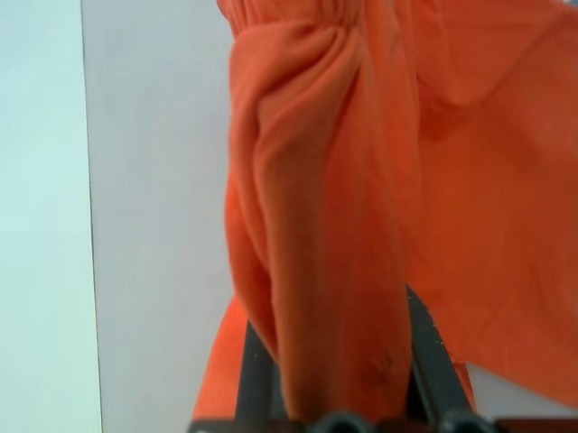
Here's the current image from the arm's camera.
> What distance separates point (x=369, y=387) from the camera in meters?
The depth at point (x=369, y=387) is 0.066 m.
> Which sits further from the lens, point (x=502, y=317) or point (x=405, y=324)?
Of the pair point (x=405, y=324) and point (x=502, y=317), the one farther out is point (x=502, y=317).
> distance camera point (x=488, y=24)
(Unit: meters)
The distance from the camera to point (x=488, y=24) comes out to 0.176 m.
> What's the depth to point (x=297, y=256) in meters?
Point (x=297, y=256) is at a depth of 0.065 m.
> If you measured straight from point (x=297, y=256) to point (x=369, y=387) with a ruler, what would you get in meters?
The actual distance between point (x=297, y=256) and point (x=369, y=387) is close to 0.028 m.
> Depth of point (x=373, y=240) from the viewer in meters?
In camera coordinates, point (x=373, y=240) has a depth of 0.067 m.
